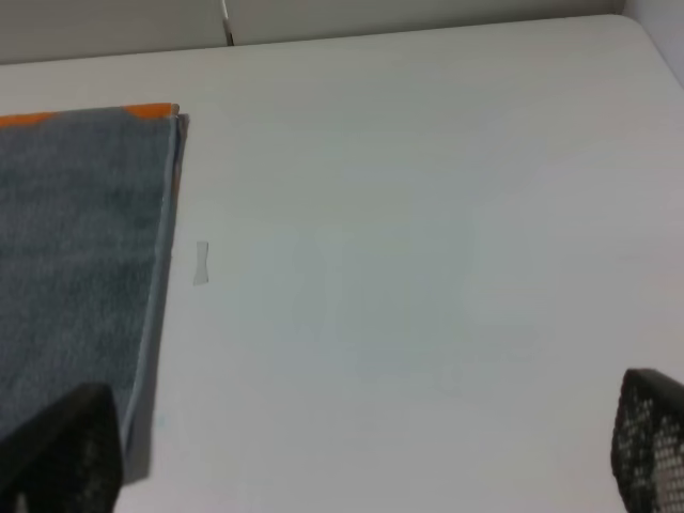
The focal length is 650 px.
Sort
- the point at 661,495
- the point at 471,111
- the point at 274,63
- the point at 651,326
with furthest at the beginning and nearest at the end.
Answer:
the point at 274,63 → the point at 471,111 → the point at 651,326 → the point at 661,495

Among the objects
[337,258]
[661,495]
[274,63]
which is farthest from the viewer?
[274,63]

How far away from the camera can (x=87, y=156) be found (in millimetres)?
539

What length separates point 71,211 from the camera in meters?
0.502

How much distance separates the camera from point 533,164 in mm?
526

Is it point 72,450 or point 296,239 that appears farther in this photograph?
point 296,239

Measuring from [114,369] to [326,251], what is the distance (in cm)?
16.4

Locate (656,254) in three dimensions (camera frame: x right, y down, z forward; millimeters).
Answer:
(220, -2, 463)

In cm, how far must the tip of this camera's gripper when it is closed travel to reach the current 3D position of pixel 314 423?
27.9

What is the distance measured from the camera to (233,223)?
0.497 meters

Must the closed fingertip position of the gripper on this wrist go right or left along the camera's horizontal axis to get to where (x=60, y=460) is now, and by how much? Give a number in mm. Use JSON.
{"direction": "left", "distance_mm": 49}

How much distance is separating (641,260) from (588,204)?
0.198 ft

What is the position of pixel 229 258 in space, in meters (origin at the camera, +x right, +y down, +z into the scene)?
(-0.084, 0.000, 0.475)

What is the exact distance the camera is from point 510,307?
438 mm

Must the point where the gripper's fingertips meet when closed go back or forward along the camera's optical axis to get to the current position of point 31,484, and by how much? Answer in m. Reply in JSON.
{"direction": "back", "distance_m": 0.021}

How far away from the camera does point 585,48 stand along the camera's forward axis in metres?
0.625

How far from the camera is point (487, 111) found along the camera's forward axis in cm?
57.1

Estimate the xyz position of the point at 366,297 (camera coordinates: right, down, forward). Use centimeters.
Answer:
(1.5, 2.8, 44.7)

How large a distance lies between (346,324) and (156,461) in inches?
5.63

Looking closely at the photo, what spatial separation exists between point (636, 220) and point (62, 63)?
0.540m

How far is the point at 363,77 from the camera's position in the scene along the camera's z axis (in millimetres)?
610

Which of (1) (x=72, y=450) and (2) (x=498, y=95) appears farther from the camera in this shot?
(2) (x=498, y=95)

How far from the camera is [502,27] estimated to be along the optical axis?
65.5 cm

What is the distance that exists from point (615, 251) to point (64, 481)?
43.1cm

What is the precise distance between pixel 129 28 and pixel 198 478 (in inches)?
17.39

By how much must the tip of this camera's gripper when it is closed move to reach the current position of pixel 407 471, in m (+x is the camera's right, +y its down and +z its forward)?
(0.033, 0.091, 0.249)

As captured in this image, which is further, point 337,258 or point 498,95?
point 498,95
